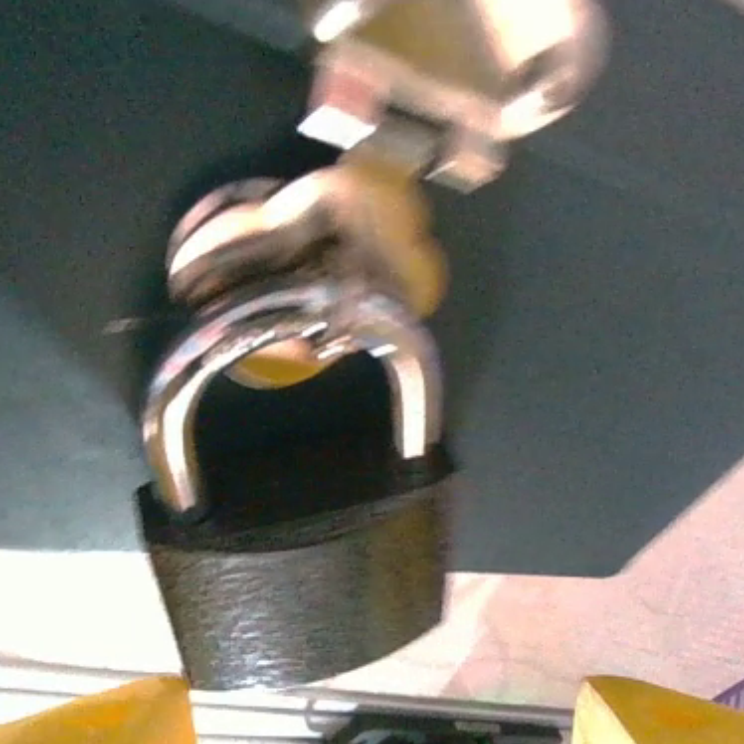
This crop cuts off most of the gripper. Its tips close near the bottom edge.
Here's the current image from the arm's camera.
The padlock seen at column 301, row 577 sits 8 centimeters from the camera.
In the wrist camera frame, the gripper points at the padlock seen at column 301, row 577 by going up.
